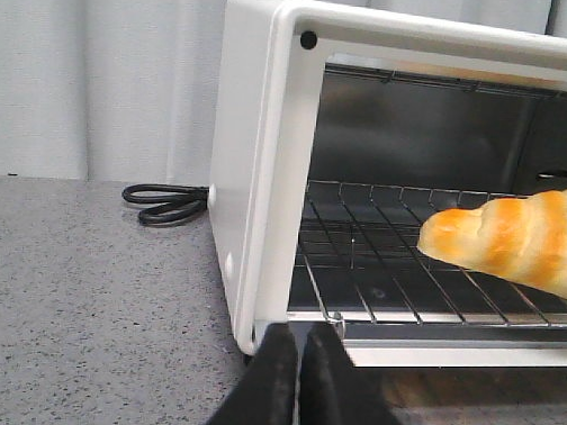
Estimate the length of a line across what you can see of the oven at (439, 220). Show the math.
True size ≈ 16.6 cm
Opposite edges: (426, 366), (459, 23)
Apparent size = √((459 − 426)² + (366 − 23)²) = 345 px
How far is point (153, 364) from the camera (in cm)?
31.6
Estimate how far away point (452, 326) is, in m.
0.31
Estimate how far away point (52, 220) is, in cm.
47.7
